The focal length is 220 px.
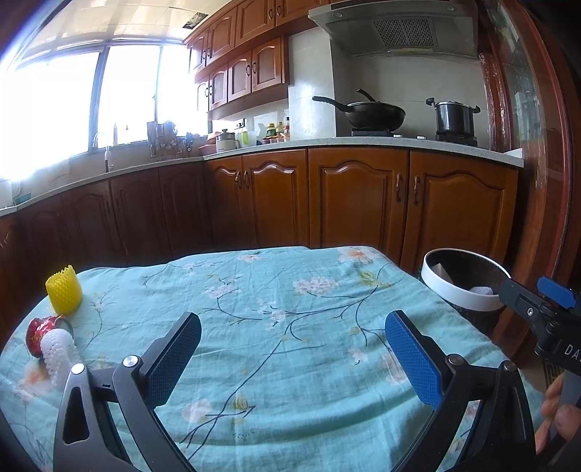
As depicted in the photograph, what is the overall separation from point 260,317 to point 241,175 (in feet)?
3.775

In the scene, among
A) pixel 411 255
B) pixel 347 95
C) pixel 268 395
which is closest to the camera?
pixel 268 395

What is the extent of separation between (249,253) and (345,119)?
101.4 cm

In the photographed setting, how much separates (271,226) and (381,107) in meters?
0.883

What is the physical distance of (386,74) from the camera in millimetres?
1022

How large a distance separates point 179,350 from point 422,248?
0.951 meters

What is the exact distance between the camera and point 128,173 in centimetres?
100.7

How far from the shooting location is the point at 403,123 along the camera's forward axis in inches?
42.16

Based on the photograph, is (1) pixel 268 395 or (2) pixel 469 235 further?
(2) pixel 469 235

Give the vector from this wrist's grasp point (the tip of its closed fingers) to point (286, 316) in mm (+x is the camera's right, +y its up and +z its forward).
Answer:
(-10, -68, 187)

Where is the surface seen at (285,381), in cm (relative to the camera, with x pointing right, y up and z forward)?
(-0.9, -14.4, 21.2)

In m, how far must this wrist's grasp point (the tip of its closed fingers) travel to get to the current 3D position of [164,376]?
0.082

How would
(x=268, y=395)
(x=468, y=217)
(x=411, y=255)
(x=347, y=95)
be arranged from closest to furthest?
(x=268, y=395) → (x=468, y=217) → (x=411, y=255) → (x=347, y=95)

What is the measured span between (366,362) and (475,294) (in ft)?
0.766

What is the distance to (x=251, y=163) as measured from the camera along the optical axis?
4.047 feet

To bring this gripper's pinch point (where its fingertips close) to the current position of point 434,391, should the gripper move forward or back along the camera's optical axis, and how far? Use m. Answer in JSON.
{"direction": "back", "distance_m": 0.071}

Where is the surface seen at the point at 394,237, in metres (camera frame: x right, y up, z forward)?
(0.423, 0.035, 0.895)

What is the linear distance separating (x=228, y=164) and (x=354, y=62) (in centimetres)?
109.6

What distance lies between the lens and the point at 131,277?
16.41 inches

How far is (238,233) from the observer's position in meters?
1.491

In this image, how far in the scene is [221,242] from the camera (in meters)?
1.630

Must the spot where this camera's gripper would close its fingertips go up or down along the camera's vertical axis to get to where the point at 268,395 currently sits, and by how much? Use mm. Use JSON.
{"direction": "down", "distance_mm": 118}

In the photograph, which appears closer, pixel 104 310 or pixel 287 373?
pixel 287 373

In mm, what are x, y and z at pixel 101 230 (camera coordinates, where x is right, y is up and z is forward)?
(-1064, 84, 923)

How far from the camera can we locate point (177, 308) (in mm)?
330

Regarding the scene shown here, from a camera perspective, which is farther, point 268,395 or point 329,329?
point 329,329

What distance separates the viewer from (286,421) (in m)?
0.165
